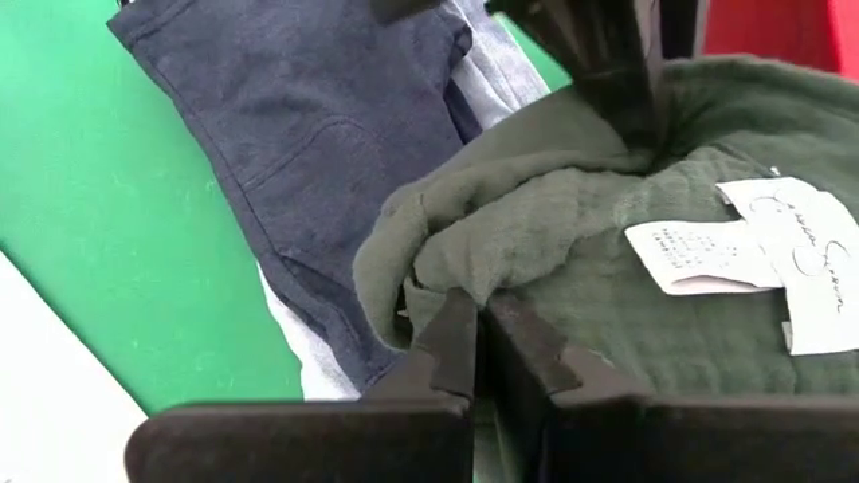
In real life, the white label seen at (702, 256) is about 3 centimetres long.
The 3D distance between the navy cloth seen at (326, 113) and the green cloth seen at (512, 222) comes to 20 centimetres.
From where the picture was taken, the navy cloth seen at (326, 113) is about 28 centimetres away.
